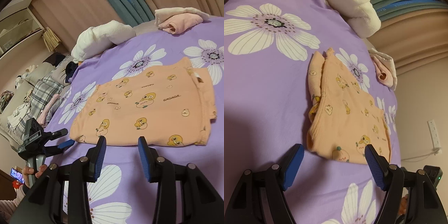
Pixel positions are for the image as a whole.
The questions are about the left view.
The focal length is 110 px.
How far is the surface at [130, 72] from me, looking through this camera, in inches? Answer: I'd estimate 14.9 inches.
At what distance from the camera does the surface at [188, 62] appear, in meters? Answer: 0.194 meters.
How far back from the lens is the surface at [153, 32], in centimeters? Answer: About 41.3 centimeters.
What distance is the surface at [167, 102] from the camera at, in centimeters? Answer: The camera is 16.9 centimeters from the surface at [167, 102].
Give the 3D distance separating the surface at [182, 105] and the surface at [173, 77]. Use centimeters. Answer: Straight line: 10.9 centimeters.
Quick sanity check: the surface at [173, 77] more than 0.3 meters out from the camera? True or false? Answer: False.
